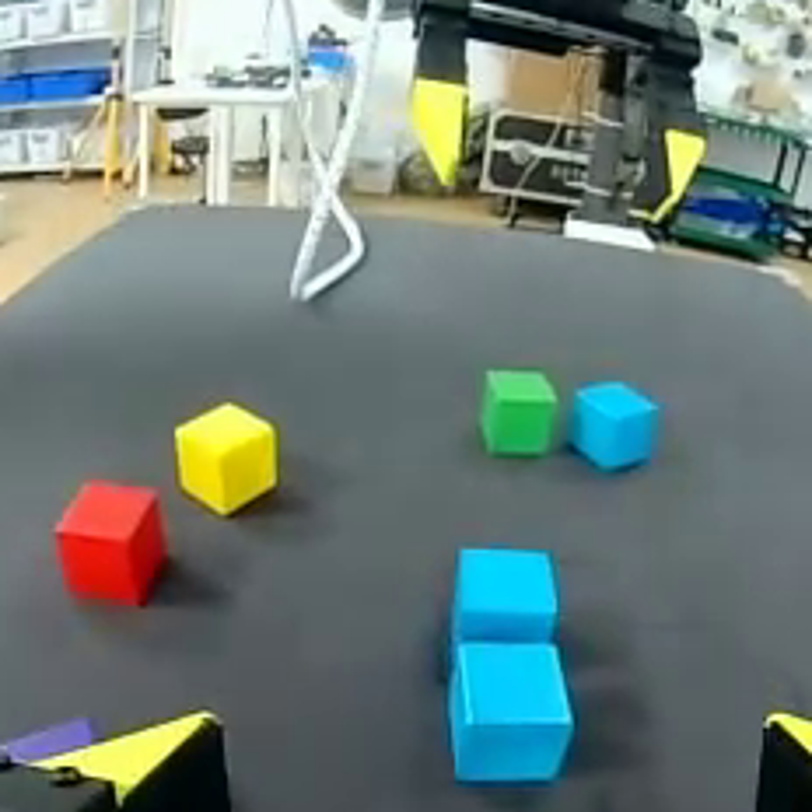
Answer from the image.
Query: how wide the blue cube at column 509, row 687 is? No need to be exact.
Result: ~0.03 metres
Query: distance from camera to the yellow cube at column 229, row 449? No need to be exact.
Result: ~0.27 metres
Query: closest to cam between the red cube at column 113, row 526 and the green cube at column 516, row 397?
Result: the red cube
